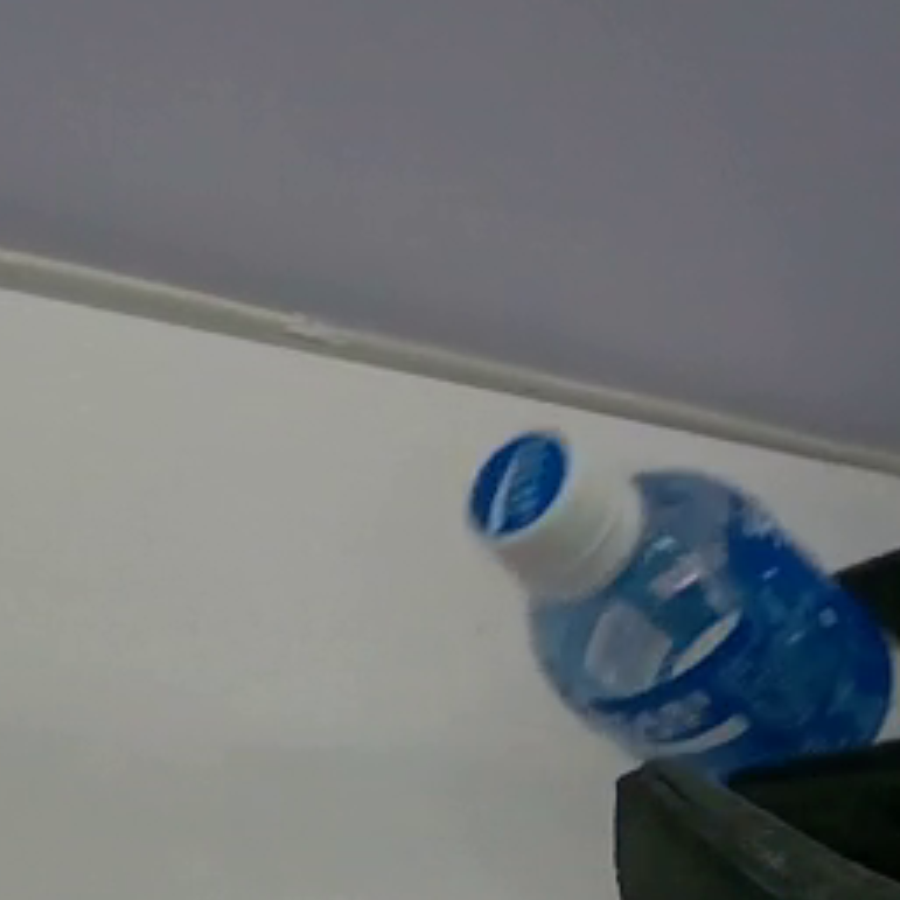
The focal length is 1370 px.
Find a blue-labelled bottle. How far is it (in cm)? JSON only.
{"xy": [695, 639], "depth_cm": 29.7}
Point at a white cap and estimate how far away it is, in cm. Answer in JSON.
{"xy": [565, 523], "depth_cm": 29.4}
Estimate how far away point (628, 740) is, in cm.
31.9
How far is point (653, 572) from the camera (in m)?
0.300
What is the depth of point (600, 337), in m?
0.871
